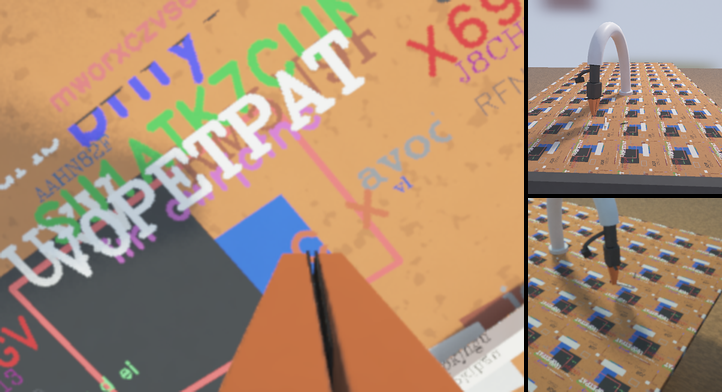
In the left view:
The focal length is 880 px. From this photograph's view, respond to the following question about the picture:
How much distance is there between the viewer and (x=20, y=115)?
18.6 cm

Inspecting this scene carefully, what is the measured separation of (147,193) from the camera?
0.191m

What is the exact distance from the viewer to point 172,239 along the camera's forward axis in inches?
7.70

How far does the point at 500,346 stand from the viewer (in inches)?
7.51

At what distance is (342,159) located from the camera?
18.4cm

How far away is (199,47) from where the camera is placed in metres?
0.176

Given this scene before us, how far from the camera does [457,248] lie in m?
0.191
